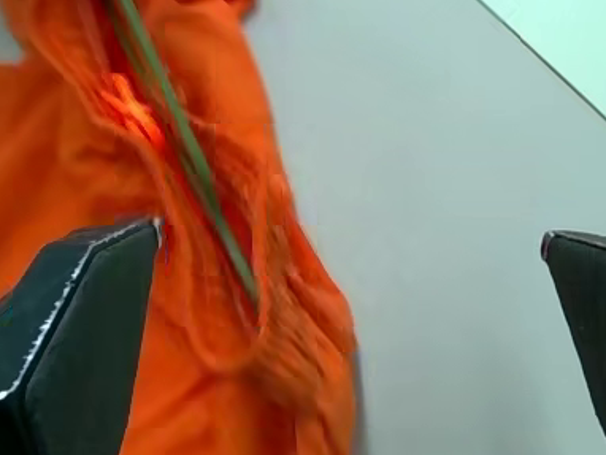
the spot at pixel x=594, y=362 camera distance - 89 mm
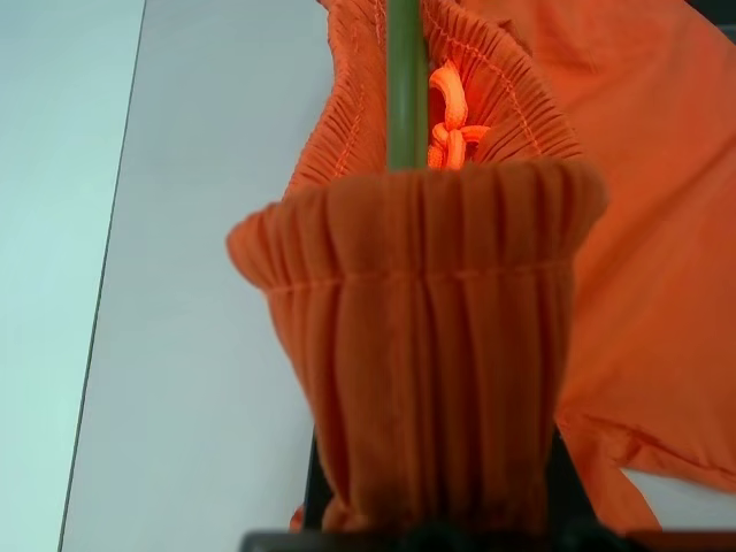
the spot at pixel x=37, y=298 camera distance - 282 mm
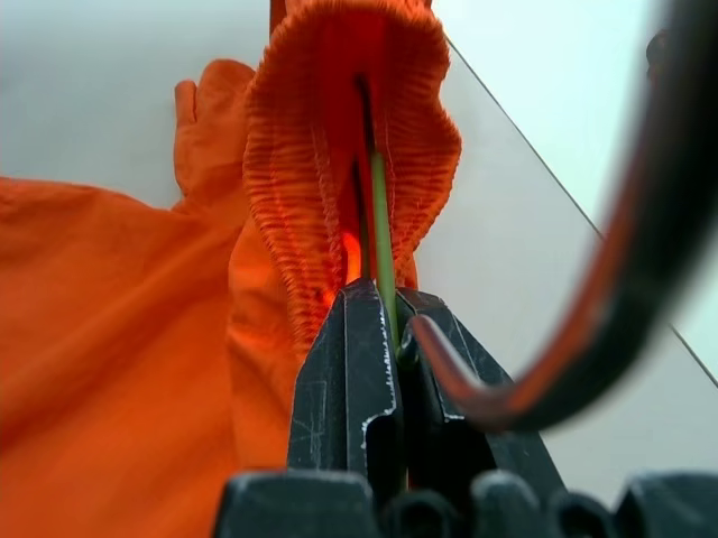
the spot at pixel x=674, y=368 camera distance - 248 mm
